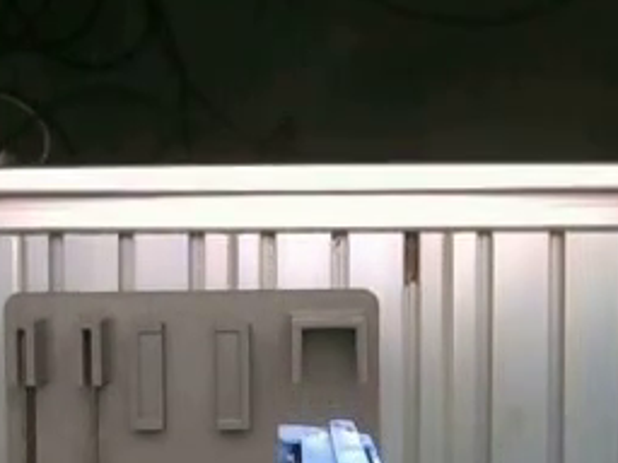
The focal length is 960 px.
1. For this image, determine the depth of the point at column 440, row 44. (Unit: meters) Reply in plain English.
1.37 m.
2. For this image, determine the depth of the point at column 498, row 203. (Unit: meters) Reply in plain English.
0.53 m.
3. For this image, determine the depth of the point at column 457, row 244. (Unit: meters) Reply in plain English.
0.53 m.
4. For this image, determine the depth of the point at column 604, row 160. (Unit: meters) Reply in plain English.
1.37 m.
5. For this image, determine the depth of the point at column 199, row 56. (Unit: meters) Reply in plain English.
1.38 m.
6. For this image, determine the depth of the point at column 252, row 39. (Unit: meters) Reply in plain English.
1.38 m.
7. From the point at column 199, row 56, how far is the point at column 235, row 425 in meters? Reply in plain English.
roughly 0.95 m
